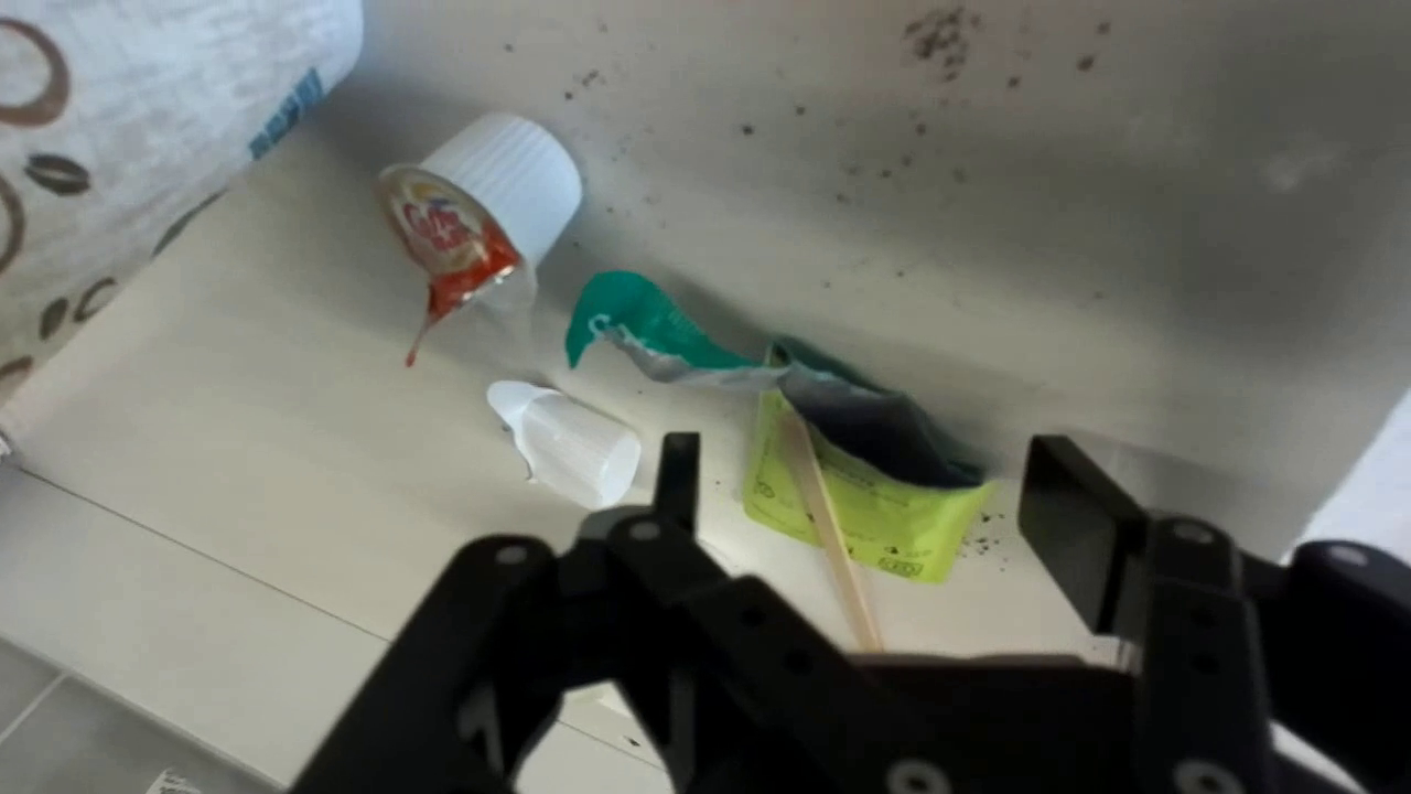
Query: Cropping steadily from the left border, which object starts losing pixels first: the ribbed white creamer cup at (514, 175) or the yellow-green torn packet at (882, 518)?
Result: the ribbed white creamer cup
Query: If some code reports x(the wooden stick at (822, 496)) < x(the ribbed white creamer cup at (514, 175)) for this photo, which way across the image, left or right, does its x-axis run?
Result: left
